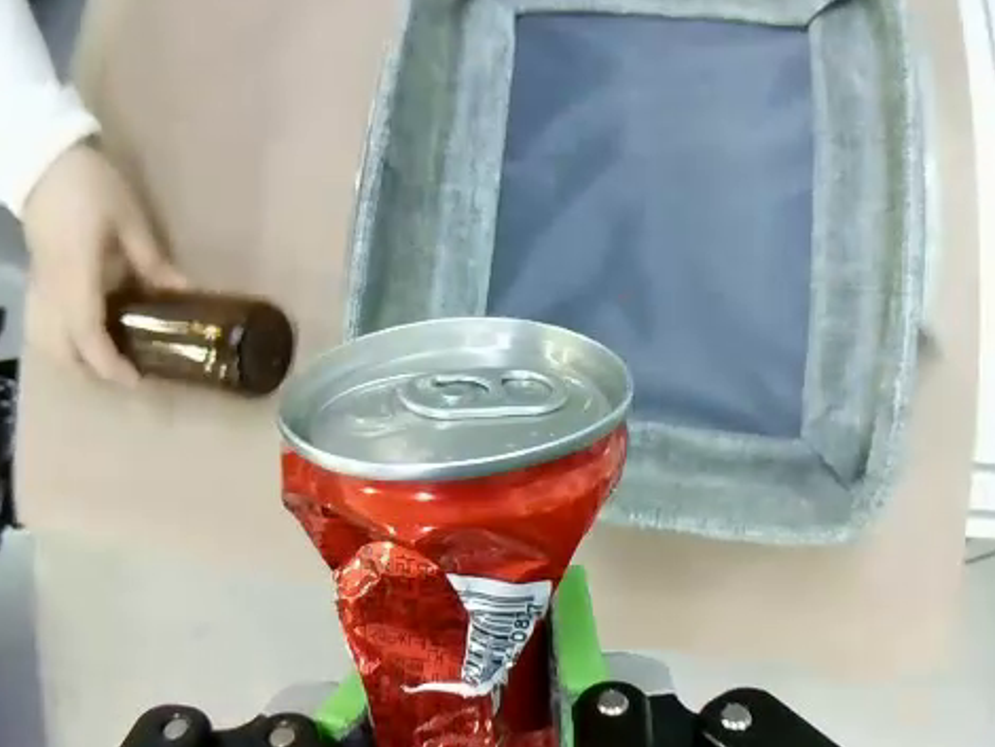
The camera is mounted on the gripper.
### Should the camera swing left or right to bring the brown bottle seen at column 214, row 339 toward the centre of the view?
Left

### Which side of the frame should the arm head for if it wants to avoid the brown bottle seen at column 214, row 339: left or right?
Right

